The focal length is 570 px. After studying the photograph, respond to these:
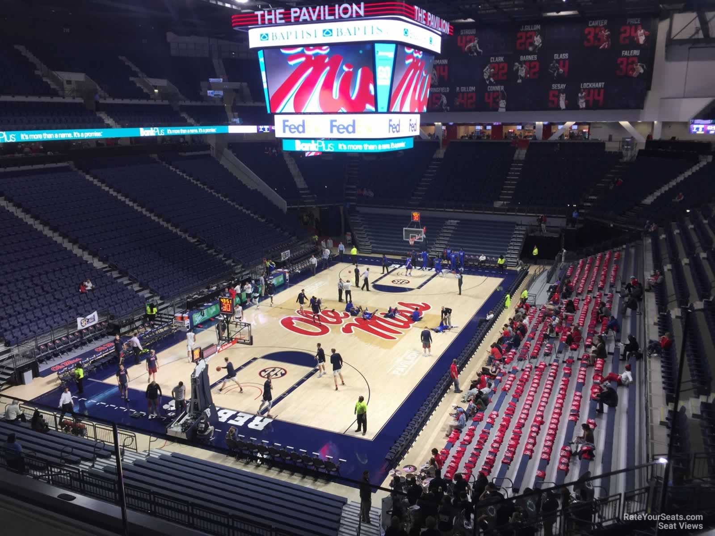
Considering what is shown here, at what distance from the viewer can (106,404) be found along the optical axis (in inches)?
671

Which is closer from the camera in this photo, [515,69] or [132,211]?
[132,211]

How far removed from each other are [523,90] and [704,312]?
923 inches

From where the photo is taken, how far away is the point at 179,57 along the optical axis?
40562 mm

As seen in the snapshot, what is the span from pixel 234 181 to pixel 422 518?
32.6m

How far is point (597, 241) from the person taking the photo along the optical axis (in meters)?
33.4

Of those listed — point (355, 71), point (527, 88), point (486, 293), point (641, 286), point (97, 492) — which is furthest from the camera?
point (527, 88)

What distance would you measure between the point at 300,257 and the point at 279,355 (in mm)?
13953

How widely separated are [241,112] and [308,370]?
27.1 meters

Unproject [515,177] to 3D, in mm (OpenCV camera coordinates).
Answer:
(10747, -6109, 38969)

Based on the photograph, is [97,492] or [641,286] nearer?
[97,492]

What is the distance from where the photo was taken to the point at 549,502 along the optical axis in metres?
8.35

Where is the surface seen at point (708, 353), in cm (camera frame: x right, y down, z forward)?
(810, 196, 1326)

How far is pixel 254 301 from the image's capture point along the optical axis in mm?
27016

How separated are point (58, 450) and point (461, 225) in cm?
2998

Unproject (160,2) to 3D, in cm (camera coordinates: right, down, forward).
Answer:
(-1009, -1364, 2944)

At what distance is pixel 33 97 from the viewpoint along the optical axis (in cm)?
2883

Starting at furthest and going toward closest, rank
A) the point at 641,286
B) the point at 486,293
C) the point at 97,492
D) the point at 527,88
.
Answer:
1. the point at 527,88
2. the point at 486,293
3. the point at 641,286
4. the point at 97,492

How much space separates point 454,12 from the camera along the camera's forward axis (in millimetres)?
32188

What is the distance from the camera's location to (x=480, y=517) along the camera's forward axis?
8.03m

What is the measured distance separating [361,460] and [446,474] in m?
2.37

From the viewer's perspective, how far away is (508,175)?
39.4 meters
